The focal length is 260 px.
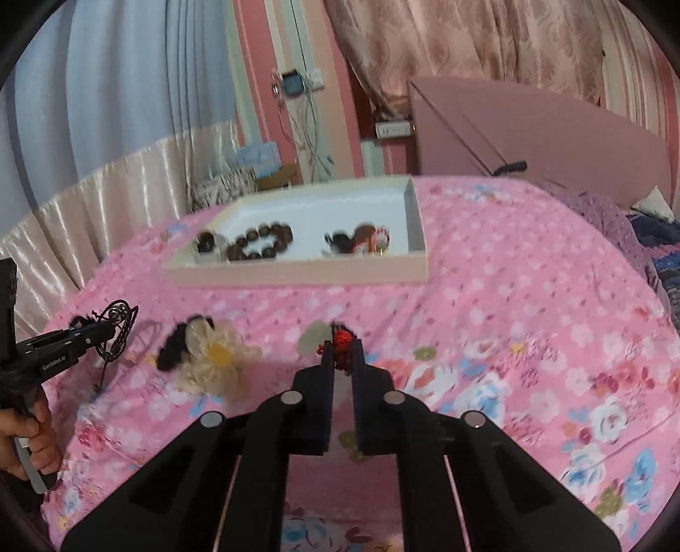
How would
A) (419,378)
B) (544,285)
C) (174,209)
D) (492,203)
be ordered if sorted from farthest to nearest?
(174,209) → (492,203) → (544,285) → (419,378)

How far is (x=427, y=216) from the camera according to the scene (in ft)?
1.090

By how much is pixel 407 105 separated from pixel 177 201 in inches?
37.78

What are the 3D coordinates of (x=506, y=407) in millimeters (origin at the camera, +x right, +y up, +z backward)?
(103, -80, -125)

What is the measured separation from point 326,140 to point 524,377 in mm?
1139

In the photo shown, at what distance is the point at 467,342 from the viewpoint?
173 mm

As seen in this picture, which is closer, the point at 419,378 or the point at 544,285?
the point at 419,378

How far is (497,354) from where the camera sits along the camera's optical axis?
0.157 m

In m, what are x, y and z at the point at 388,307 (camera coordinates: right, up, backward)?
(0.040, -0.024, -0.220)

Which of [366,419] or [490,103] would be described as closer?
[366,419]

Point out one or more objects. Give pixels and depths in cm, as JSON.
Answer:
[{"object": "black scrunchie", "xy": [174, 348], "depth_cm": 18.0}, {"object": "small red knotted charm", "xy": [342, 340], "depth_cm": 11.5}, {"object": "fluffy cream flower scrunchie", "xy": [213, 361], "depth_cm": 16.6}]

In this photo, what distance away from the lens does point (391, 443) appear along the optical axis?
0.215ft

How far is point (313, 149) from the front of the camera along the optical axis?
3.494 feet

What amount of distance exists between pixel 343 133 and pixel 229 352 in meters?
1.078

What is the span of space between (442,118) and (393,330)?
3.170ft

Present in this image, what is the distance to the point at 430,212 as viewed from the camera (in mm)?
339

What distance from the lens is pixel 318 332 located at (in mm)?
212

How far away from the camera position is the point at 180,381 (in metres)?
0.178
